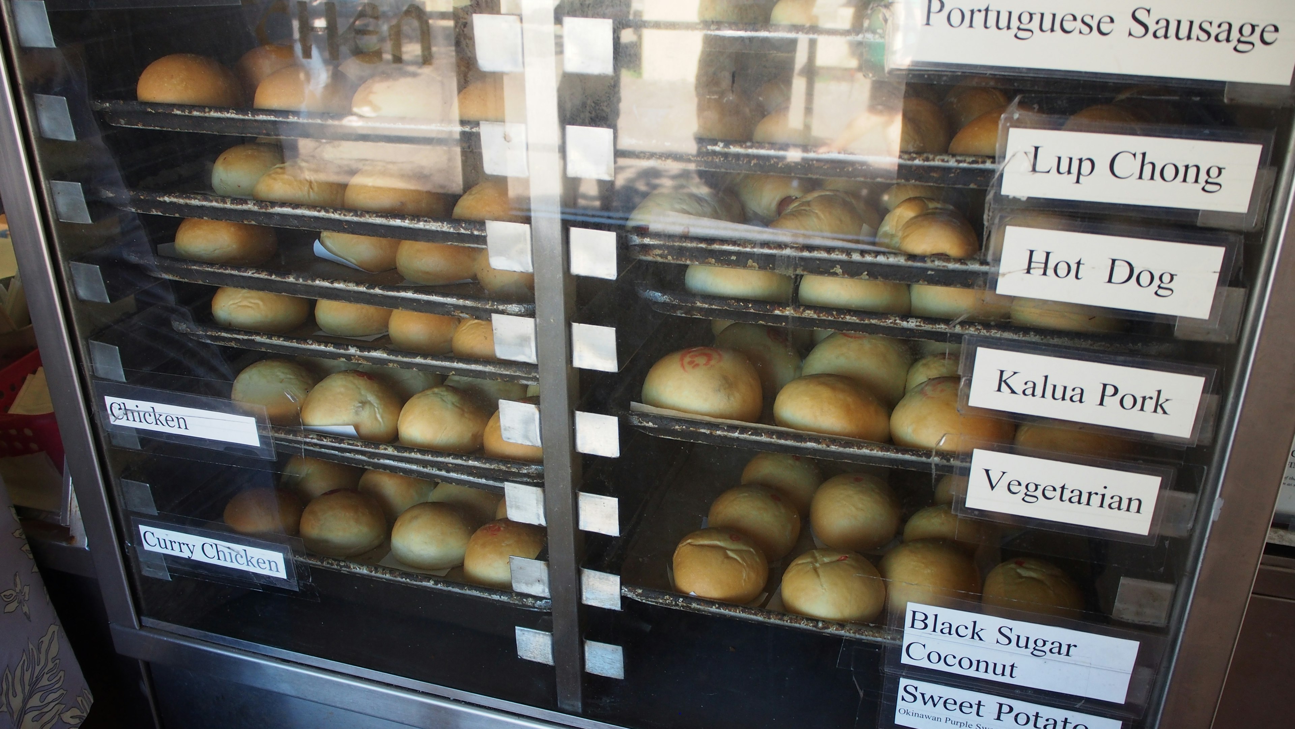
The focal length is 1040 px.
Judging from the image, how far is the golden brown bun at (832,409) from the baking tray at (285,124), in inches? 21.6 inches
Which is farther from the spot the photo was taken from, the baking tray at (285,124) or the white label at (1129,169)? The baking tray
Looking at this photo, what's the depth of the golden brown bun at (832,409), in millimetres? 935 millimetres
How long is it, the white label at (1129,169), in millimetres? 175 millimetres
